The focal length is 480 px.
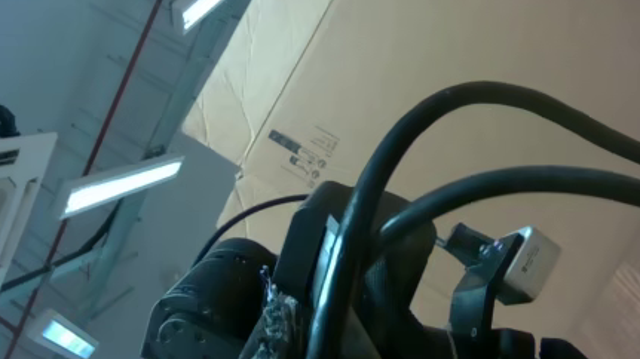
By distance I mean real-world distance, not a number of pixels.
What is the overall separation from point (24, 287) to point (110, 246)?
0.716 meters

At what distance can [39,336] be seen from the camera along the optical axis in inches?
133.47

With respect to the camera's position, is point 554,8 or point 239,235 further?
point 239,235

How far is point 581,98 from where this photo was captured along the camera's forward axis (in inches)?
32.48

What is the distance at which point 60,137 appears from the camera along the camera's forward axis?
363.7 centimetres

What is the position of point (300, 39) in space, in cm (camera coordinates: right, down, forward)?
(-3.8, -28.0, 94.5)

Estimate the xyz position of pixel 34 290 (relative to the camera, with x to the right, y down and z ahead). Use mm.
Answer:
(-2082, 804, 3591)

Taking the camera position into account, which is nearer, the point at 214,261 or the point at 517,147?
the point at 214,261

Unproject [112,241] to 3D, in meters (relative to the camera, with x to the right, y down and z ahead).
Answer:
(-1.623, 0.476, 3.820)

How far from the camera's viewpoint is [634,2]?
778 millimetres

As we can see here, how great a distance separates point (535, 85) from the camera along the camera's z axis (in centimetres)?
84.3

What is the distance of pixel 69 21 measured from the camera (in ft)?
10.060

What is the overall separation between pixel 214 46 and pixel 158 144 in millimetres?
861

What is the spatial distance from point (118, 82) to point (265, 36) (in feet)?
9.650

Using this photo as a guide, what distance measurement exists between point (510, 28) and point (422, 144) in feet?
0.852

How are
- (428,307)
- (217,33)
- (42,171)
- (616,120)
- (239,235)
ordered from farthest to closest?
(217,33)
(42,171)
(239,235)
(428,307)
(616,120)

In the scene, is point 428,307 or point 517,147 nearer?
point 517,147

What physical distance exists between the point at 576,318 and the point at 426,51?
1.807 feet

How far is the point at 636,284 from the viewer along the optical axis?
0.783m

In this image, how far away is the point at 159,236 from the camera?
12.765 ft

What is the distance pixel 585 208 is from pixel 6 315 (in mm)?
4132

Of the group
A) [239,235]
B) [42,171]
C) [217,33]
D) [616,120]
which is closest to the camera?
[616,120]

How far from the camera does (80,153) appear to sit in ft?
11.982
